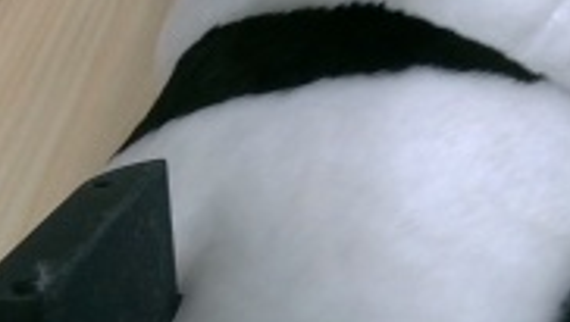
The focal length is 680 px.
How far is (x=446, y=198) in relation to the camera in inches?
4.59

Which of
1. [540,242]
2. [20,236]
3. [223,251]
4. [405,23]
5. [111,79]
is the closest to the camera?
[540,242]

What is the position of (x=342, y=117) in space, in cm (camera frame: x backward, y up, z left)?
(-12.8, 0.8, -1.1)

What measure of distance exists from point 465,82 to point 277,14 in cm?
4.7

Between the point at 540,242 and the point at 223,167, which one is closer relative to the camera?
the point at 540,242

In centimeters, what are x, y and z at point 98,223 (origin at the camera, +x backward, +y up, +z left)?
(-7.9, -0.7, 2.1)

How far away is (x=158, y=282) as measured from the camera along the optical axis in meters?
0.093

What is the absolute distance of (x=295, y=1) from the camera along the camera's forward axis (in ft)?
0.498

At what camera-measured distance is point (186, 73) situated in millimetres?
154

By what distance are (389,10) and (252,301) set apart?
0.069 metres

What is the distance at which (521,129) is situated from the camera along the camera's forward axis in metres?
0.124

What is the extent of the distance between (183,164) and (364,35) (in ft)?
0.150

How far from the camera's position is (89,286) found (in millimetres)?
75

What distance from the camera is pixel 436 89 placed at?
0.128 m

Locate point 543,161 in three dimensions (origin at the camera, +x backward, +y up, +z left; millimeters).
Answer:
(-121, 0, -48)

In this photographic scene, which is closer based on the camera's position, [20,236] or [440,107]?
[440,107]

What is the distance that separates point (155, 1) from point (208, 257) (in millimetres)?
198

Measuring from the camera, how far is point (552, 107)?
129 mm

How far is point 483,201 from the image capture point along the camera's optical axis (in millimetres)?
116

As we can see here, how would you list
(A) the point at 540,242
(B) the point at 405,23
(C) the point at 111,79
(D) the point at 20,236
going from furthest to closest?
(C) the point at 111,79 → (D) the point at 20,236 → (B) the point at 405,23 → (A) the point at 540,242

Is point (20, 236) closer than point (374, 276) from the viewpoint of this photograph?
No

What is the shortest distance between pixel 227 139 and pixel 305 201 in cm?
2.0
